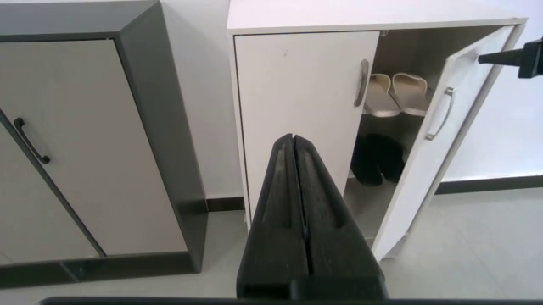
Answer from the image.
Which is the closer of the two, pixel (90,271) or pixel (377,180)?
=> Pixel (377,180).
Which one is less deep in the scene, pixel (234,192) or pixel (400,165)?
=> Pixel (400,165).
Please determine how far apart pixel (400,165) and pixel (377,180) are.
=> 8.6 cm.
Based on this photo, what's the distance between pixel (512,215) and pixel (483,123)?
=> 39.2 cm.
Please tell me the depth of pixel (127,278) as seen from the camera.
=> 88.1 cm.
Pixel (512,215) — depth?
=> 104.9 cm.
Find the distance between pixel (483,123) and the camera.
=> 97.5 cm.
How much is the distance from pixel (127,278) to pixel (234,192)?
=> 44.5 cm.
